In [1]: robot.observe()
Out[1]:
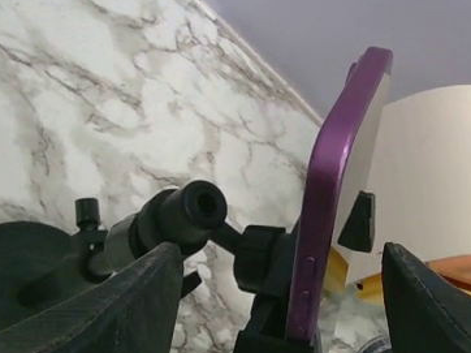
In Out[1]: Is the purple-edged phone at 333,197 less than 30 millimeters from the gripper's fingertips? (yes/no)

no

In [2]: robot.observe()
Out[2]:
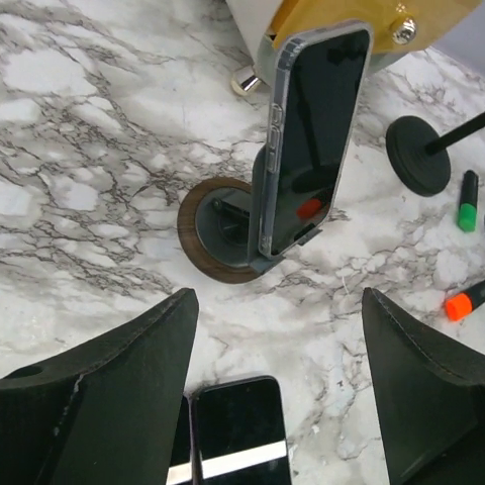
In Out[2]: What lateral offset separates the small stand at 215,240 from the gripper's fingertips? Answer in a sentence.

That's 59 millimeters to the left.

